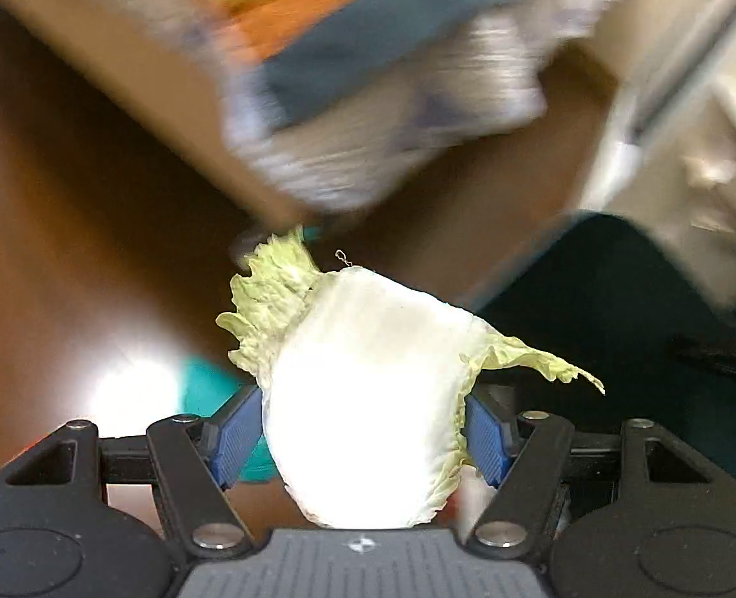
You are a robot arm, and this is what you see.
Estimate the distance between the camera and the spot at pixel [660, 207]. Answer in a sentence.
Seen from the camera, the spot at pixel [660, 207] lies at a depth of 57.7cm.
Say the depth of the spot at pixel [377, 305]. Answer in a sentence.
The camera is separated from the spot at pixel [377, 305] by 14.7cm.
How far from the spot at pixel [290, 557] is the spot at pixel [620, 55]? Answer in a sentence.
The straight-line distance between the spot at pixel [620, 55] and the spot at pixel [290, 557] is 173.0cm.
